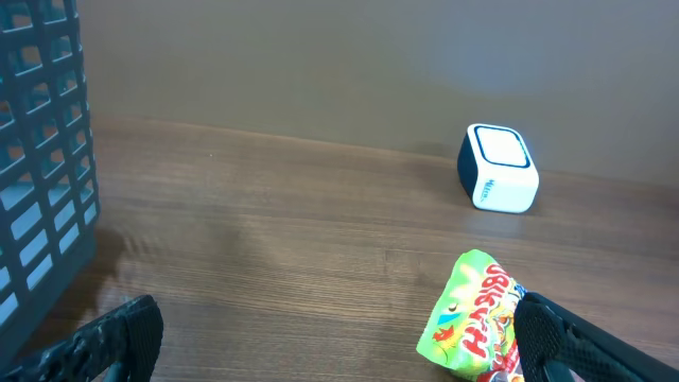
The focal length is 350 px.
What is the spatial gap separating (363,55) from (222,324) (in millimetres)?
443

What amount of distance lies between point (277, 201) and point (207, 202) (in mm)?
85

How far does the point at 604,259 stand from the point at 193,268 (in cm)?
48.2

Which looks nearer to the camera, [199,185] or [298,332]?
[298,332]

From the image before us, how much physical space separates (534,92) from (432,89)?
17.0 cm

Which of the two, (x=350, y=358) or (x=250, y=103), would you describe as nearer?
(x=350, y=358)

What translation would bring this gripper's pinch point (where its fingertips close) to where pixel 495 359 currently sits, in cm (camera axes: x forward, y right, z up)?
(14.2, 10.9, -8.3)

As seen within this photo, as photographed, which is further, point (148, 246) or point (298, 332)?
point (148, 246)

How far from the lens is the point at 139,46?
55.1 centimetres

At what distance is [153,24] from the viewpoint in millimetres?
534

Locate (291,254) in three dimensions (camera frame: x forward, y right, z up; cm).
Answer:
(36.5, -5.3, -6.6)

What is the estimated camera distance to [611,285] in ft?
1.27

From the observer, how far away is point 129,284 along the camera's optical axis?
303mm

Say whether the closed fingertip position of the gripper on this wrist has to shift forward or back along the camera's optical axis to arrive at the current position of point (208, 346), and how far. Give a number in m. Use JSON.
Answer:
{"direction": "forward", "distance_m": 0.169}

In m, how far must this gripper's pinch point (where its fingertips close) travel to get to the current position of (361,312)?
0.23

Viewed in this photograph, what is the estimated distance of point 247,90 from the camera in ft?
1.92

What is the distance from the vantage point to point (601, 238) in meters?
0.47

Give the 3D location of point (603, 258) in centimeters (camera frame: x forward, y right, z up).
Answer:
(42.9, 33.0, -8.4)

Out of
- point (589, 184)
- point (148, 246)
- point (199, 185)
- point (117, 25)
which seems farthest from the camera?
point (589, 184)

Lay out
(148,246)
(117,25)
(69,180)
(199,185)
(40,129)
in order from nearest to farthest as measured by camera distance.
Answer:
1. (40,129)
2. (69,180)
3. (148,246)
4. (199,185)
5. (117,25)

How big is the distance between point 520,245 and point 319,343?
292mm

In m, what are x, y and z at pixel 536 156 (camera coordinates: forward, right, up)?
(0.632, 0.360, 0.065)

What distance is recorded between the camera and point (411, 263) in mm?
376

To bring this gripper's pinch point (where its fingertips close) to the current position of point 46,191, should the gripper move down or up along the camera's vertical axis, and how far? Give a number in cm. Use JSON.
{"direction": "up", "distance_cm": 3.4}

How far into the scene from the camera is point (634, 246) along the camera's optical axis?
46.0 centimetres

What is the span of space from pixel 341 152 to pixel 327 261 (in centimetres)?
27.4

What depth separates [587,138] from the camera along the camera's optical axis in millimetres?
610
